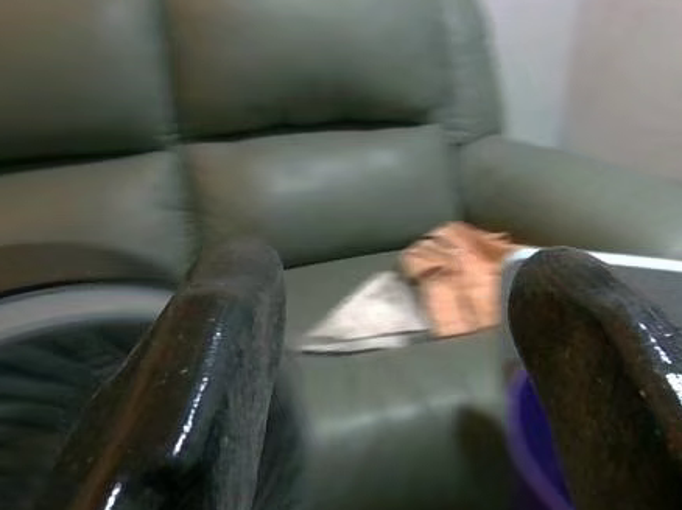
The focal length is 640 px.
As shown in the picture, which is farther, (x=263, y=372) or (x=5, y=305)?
(x=5, y=305)

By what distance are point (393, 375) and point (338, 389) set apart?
2.98 inches

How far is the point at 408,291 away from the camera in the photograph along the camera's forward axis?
3.406 ft

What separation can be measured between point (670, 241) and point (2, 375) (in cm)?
90.0

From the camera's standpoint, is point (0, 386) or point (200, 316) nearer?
point (200, 316)

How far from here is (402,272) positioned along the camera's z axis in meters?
1.10

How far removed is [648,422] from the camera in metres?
0.06

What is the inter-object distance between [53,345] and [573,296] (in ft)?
0.76

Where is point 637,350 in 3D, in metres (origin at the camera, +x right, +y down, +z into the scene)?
(0.032, 0.010, 0.067)

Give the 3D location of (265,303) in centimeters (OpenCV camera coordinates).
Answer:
(-1.0, 0.6, 8.2)

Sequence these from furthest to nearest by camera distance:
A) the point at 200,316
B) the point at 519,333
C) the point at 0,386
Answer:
the point at 0,386, the point at 519,333, the point at 200,316

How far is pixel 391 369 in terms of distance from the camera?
0.85 m

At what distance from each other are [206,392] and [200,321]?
0.034 ft

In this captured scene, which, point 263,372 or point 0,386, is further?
point 0,386

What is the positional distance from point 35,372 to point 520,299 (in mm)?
224

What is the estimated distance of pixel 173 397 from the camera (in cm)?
6.2

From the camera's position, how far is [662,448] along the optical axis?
61 millimetres

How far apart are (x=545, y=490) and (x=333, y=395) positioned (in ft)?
1.26

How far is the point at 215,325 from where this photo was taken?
0.07 metres

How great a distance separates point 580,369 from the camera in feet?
0.26

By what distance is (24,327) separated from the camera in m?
0.25

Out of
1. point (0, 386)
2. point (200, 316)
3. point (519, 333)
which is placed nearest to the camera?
point (200, 316)

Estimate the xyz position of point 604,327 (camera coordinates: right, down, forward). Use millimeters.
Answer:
(30, 8, 72)
